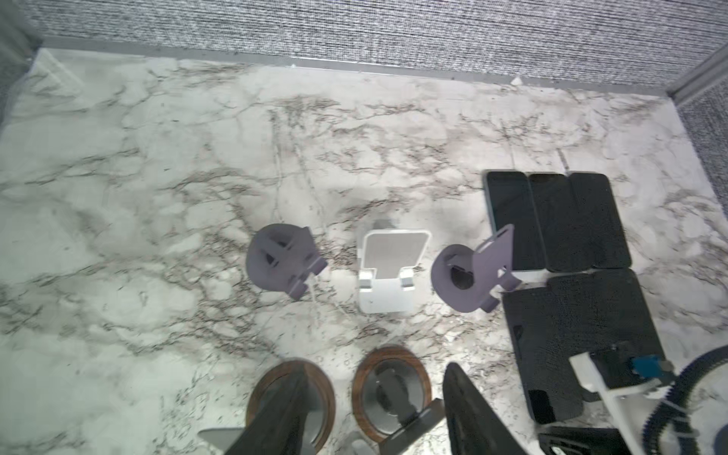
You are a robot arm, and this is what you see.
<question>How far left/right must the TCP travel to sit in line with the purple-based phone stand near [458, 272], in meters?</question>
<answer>Right by 0.119m</answer>
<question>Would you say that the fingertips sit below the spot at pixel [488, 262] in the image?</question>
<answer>Yes</answer>
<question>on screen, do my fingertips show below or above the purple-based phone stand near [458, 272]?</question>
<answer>Below</answer>
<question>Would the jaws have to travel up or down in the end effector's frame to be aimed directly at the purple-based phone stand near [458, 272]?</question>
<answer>Down</answer>
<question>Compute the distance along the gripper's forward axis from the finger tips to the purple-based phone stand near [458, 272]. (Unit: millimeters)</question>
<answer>226mm</answer>
